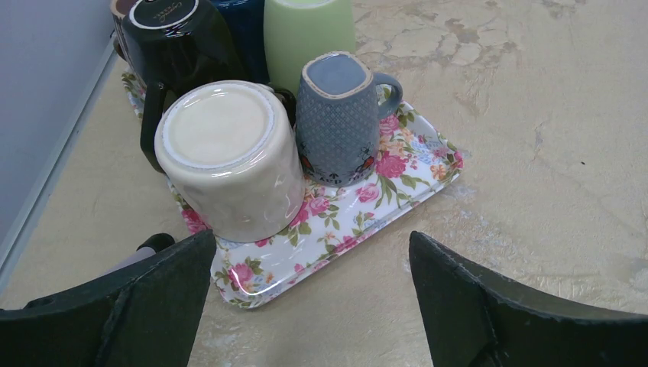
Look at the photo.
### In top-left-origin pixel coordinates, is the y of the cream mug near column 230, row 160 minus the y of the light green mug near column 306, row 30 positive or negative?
positive

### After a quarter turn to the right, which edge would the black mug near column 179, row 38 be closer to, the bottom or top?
top

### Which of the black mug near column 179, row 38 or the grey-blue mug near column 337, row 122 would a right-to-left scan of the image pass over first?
the grey-blue mug

